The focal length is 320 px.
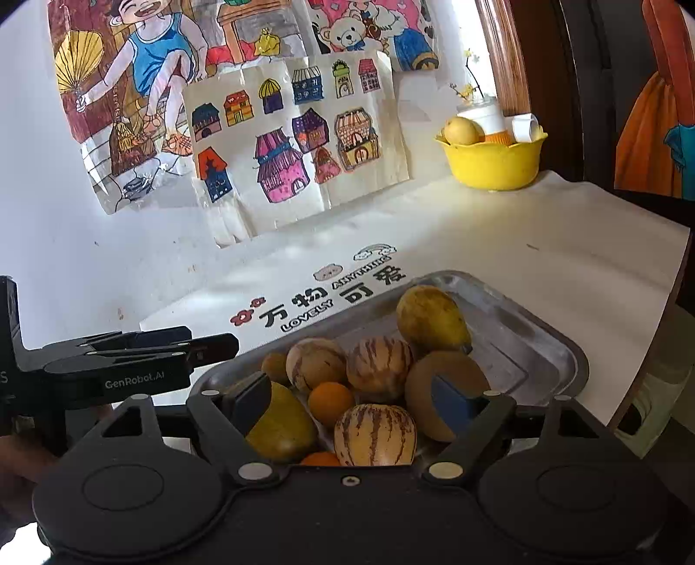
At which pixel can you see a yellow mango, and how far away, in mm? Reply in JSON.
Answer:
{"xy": [282, 426], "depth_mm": 201}

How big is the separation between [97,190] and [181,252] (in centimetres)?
17.0

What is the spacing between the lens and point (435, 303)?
0.246m

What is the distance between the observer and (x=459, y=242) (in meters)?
0.410

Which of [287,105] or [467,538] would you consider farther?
[287,105]

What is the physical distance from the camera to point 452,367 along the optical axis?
198 millimetres

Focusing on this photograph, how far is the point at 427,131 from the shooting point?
22.30 inches

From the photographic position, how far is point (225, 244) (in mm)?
451

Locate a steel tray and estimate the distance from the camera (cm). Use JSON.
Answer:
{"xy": [543, 330], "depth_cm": 23.3}

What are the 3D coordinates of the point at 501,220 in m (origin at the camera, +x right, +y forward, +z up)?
(0.221, 0.429, 0.116)

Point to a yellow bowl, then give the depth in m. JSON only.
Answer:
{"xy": [493, 163], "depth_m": 0.454}

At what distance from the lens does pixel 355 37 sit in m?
0.419

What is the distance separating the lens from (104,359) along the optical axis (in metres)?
0.142

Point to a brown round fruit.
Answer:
(450, 366)

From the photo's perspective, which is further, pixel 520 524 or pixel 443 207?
pixel 443 207

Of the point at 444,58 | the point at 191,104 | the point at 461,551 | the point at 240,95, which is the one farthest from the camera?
the point at 444,58

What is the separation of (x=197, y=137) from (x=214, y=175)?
0.066 metres

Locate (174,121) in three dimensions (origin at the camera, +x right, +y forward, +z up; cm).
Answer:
(-24.9, 36.0, 25.3)

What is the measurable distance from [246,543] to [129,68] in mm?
520

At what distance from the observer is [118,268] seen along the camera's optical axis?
40.5 cm

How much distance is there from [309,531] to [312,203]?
0.509 meters
